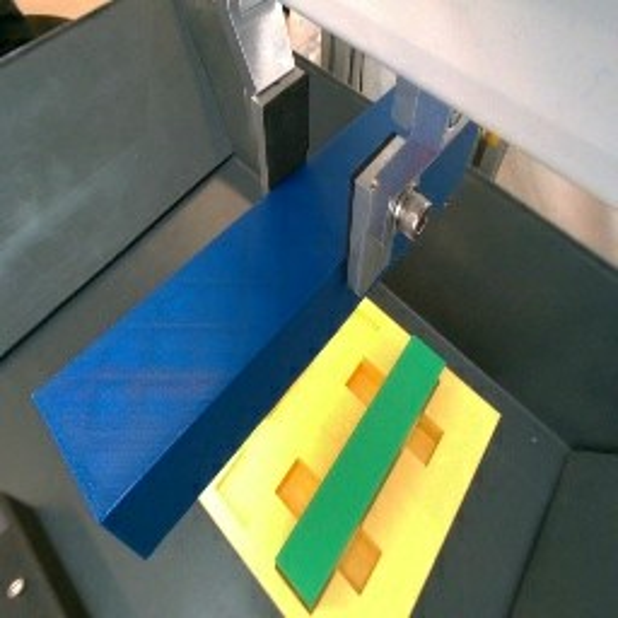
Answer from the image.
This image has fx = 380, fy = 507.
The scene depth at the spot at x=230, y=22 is 114 mm.
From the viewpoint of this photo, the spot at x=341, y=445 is 351 mm away.
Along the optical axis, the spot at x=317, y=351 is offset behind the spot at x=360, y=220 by 27 mm.
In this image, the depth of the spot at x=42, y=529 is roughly 363 mm.
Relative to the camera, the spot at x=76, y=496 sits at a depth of 380 mm.
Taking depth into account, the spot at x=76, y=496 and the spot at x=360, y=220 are 400 mm apart.
